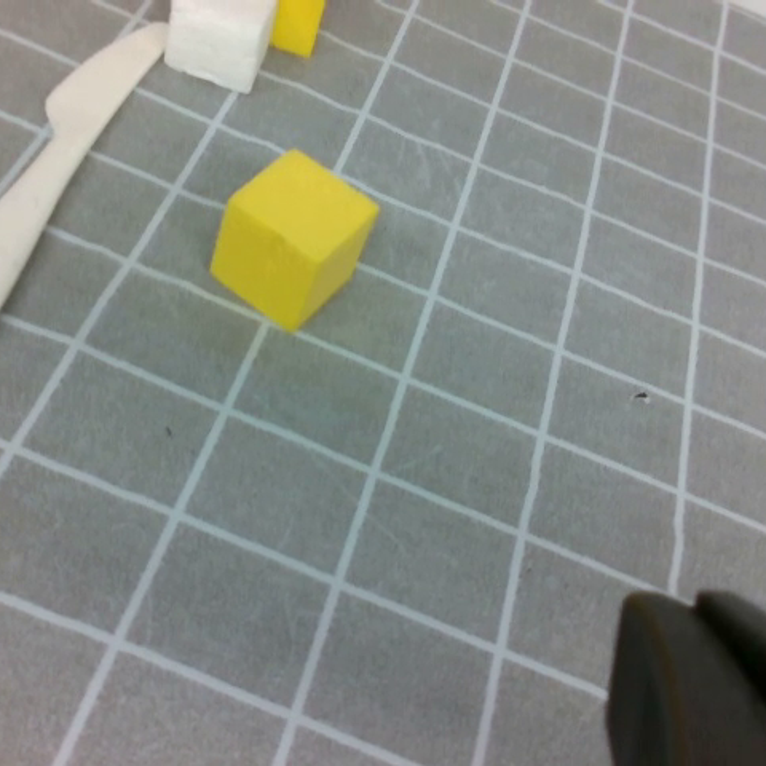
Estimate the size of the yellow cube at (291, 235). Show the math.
Real span ≈ 4.8 cm
Opposite edges: (245, 298), (336, 175)
Span in pixels = √((336 - 245)² + (298 - 175)²) = 153 px
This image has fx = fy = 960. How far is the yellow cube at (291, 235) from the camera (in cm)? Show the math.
Distance = focal length · real span / span in pixels = 960 · 4.8 / 153 = 30.1 cm
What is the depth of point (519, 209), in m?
0.376
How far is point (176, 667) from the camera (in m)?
0.245
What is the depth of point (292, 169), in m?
0.304
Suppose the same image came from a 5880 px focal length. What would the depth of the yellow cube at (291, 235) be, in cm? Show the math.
Distance = focal length · real span / span in pixels = 5880 · 4.8 / 153 = 184.5 cm
